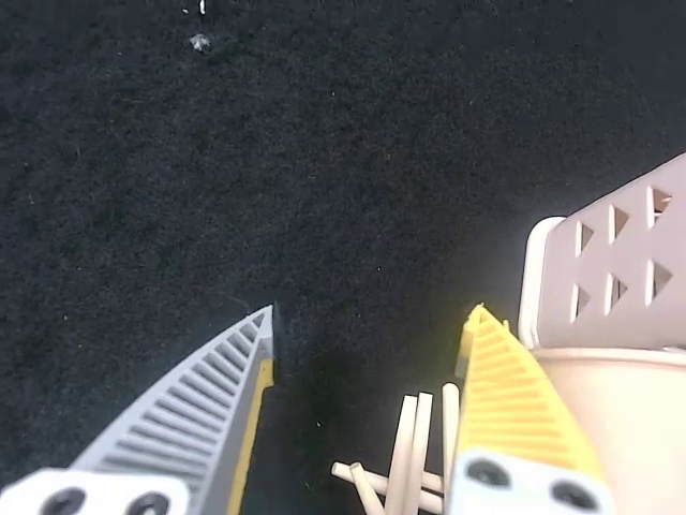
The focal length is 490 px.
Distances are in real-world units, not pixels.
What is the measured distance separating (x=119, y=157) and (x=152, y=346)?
69mm

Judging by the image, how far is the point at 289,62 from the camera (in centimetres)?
20.8

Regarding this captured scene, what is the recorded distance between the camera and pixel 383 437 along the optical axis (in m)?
0.17

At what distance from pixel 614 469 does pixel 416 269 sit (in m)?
0.09

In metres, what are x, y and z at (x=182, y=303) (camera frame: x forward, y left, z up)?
(0.166, 0.050, -0.018)

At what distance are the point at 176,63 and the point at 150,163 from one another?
0.04 metres

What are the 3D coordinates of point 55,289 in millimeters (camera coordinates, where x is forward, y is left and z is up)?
(158, 89, -12)

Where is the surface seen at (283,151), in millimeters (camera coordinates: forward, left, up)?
(194, 19, 39)

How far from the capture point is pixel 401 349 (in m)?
0.18

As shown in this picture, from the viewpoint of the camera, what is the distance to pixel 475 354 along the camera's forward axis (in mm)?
114

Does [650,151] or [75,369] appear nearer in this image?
[75,369]

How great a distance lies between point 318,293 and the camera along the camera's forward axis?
17.9cm

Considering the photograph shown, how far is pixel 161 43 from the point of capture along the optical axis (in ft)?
0.64

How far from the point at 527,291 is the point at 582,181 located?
7.0 centimetres

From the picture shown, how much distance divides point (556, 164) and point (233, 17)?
158mm

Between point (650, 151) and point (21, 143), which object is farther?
point (650, 151)

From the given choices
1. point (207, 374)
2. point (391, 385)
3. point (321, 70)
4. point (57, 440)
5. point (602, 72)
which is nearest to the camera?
point (207, 374)

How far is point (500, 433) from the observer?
0.297ft

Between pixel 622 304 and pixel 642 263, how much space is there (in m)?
0.01

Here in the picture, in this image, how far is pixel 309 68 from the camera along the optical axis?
20.9 cm

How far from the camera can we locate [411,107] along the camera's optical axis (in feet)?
0.71

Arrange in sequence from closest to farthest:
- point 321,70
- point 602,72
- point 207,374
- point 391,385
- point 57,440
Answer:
point 207,374, point 57,440, point 391,385, point 321,70, point 602,72
